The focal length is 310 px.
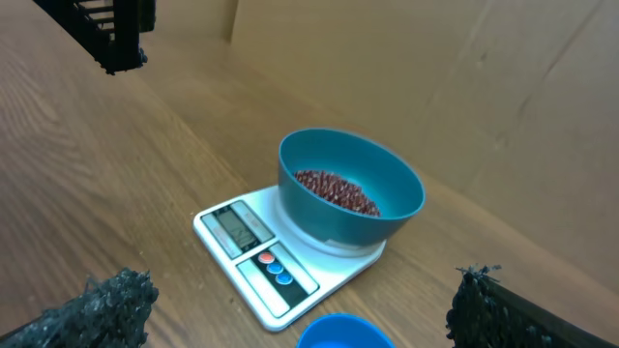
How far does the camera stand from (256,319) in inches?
11.09

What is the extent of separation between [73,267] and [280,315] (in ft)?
0.613

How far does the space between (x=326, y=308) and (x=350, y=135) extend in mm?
214

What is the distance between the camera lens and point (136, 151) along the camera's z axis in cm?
42.9

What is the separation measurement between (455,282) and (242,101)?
0.513 m

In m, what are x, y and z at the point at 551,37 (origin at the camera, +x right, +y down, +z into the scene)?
(0.372, -0.206, 0.471)

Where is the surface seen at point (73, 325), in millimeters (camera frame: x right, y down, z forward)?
(-48, 31, 63)

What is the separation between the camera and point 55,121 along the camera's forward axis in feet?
1.418

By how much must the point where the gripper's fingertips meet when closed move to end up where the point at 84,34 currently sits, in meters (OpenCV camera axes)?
(-0.102, -0.099, 0.048)

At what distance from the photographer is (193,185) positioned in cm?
40.5

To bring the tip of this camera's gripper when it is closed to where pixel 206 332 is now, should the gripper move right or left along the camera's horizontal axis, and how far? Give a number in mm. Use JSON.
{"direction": "left", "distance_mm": 84}

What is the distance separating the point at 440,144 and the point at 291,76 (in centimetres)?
43.8

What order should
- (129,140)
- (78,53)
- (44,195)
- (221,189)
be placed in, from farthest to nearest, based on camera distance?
(78,53) > (129,140) > (221,189) > (44,195)

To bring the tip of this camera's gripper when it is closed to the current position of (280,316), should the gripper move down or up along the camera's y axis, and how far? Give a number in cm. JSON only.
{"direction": "down", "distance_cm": 9.1}

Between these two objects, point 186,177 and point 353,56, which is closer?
point 186,177

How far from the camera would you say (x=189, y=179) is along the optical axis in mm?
413

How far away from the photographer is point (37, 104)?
0.452 meters

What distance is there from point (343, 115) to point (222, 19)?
55.0 cm

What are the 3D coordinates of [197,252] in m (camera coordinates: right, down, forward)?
(-0.112, 0.083, 0.322)

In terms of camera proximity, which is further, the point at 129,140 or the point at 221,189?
the point at 129,140

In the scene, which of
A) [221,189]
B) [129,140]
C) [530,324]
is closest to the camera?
[530,324]

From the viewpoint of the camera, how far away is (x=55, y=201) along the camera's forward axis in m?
0.323

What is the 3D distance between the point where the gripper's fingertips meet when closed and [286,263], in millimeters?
232

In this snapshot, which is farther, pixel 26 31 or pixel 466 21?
pixel 26 31

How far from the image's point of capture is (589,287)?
1.542 feet

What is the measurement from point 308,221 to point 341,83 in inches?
20.29

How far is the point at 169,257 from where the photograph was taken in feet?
1.011
